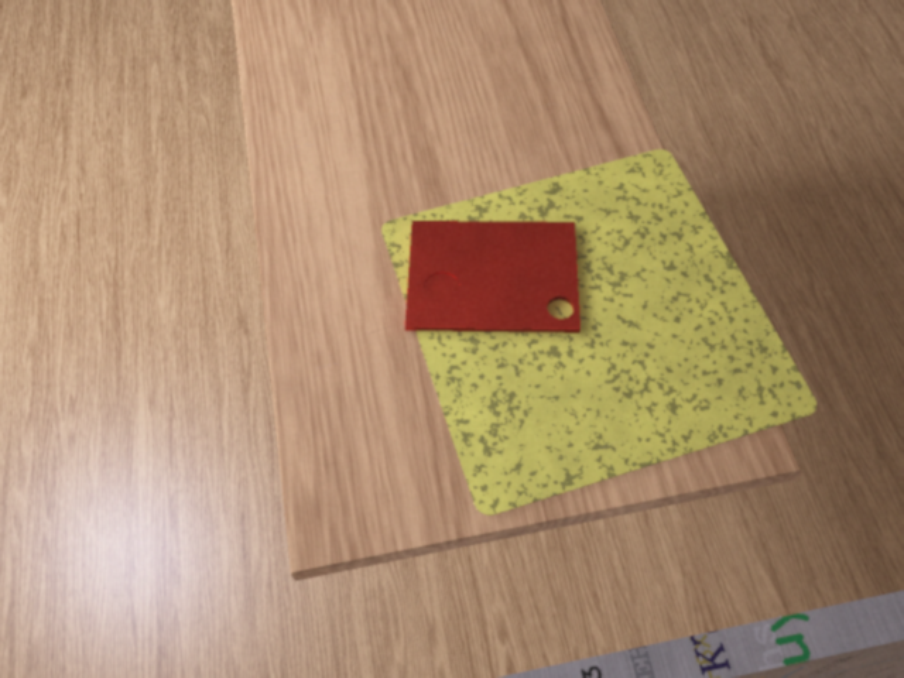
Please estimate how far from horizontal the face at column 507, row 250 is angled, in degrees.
0°

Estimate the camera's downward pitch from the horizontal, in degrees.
60°

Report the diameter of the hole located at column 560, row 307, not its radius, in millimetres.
31 mm

